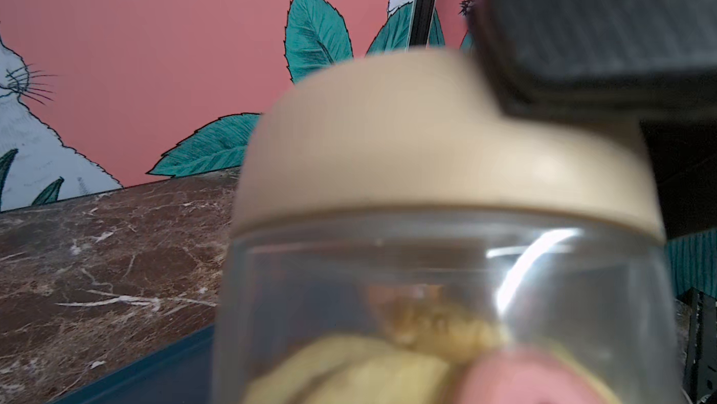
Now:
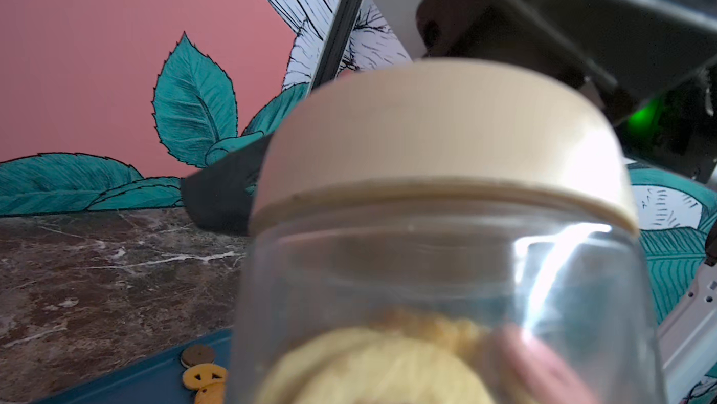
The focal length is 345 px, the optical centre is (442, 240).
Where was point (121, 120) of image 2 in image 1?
[266, 77]
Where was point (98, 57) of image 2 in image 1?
[240, 21]
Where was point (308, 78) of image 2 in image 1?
out of view
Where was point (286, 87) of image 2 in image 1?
[391, 13]
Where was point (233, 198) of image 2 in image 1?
moved
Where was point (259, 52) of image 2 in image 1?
out of view
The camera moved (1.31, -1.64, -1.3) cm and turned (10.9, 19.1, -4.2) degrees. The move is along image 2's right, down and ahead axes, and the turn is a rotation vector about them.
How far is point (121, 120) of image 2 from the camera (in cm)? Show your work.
Same point in image 1: (266, 77)
Lens distortion: small, but non-square pixels can throw off triangulation
Depth ≈ 52.4 cm
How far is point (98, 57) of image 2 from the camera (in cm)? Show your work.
Same point in image 1: (240, 21)
Lens distortion: small, but non-square pixels can throw off triangulation
Depth ≈ 47.0 cm
